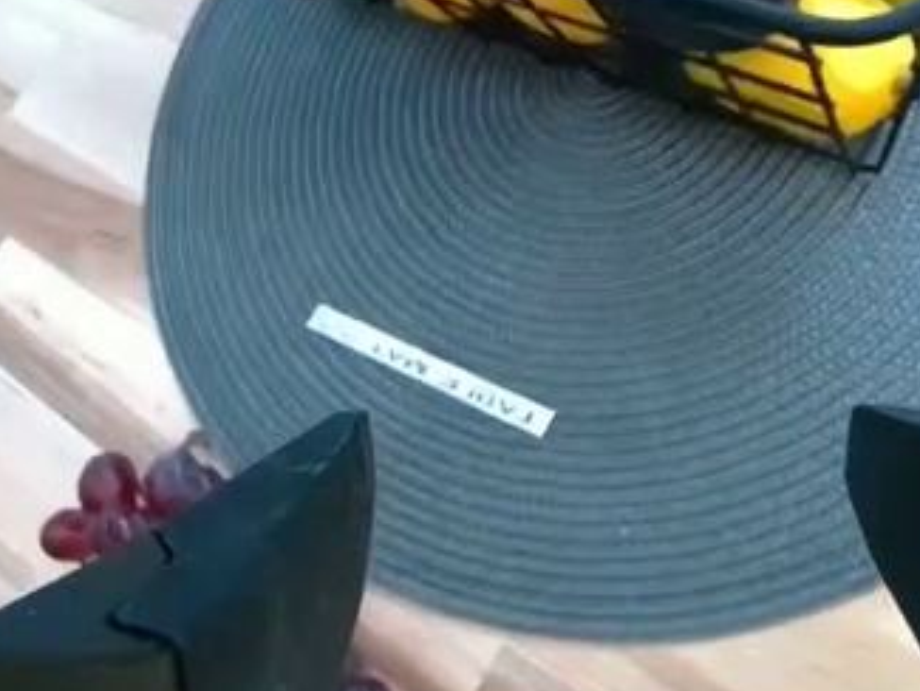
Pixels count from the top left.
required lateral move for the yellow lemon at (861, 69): right
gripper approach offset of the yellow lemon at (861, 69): 14.6 centimeters
